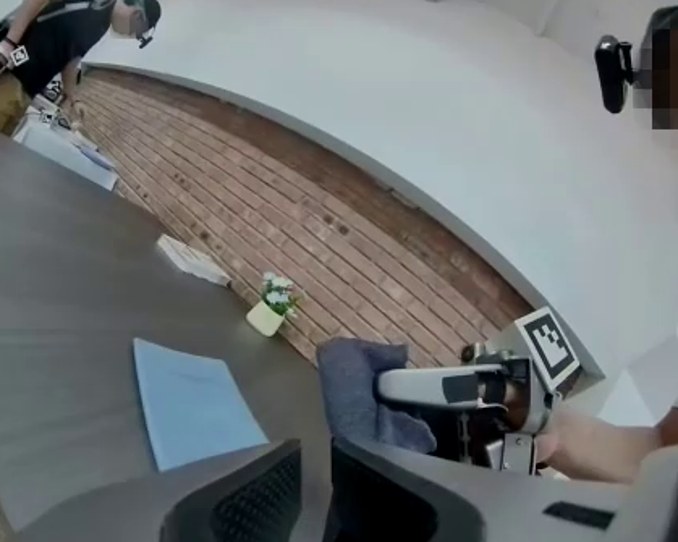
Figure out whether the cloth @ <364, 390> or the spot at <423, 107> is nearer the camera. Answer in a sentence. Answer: In the depth comparison of the spot at <423, 107> and the cloth @ <364, 390>, the closer one is the cloth @ <364, 390>.
